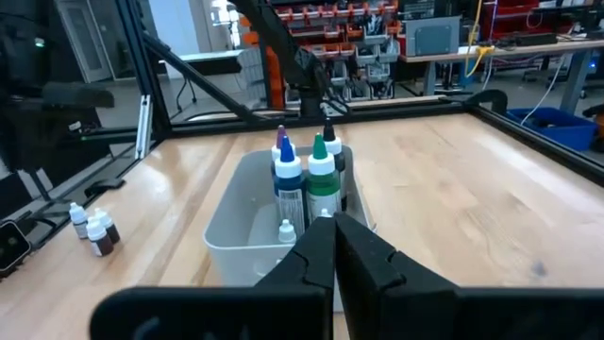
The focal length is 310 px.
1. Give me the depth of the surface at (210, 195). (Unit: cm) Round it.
47 centimetres.
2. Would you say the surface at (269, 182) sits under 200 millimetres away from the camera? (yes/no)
No.
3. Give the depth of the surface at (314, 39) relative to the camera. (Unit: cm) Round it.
219 centimetres.
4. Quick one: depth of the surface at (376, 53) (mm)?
2097 millimetres.
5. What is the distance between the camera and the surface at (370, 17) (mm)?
2032 millimetres.
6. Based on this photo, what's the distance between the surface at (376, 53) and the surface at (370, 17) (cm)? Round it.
23 centimetres.
